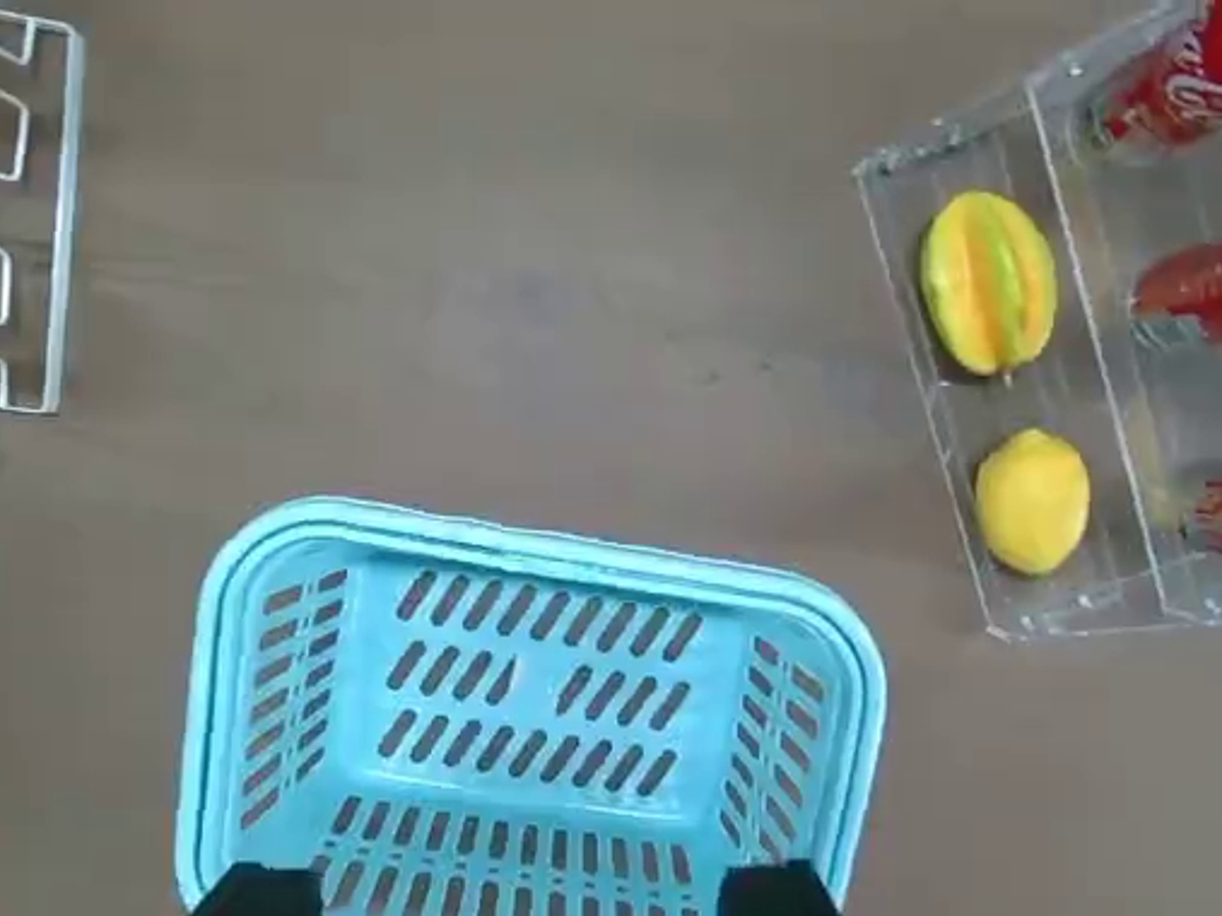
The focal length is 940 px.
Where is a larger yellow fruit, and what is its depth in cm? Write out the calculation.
Location: (989, 283)
Opposite edges: (960, 194), (1017, 366)
Apparent span = √((1017 − 960)² + (366 − 194)²) = 181 px
Real span ≈ 10.3 cm
Depth = focal length × real span / apparent span = 940 × 10.3 / 181 = 53.5 cm
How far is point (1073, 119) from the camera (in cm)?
49.3
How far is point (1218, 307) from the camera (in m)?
0.444
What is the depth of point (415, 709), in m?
0.614
